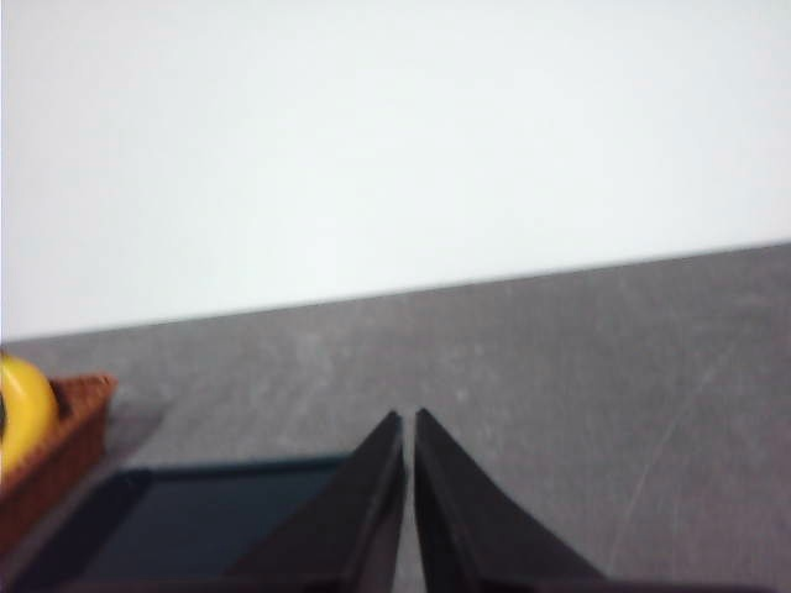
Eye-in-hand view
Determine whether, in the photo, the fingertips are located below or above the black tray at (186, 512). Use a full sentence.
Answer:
The fingertips appear above the black tray at (186, 512) in the photo.
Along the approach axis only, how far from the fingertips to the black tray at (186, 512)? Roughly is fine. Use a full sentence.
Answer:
Along the gripper's pointing direction, the black tray at (186, 512) lies ahead of the fingertips by 236 millimeters.
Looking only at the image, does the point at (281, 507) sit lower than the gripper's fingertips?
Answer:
Yes.
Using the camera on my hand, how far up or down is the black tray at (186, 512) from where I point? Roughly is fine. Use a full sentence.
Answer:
On the wrist cam picture, the black tray at (186, 512) is away from where the fingers aim, vertically, by 239 millimeters down.
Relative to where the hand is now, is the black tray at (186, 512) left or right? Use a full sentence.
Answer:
Aligning the TCP with the black tray at (186, 512) requires a shift to the left.
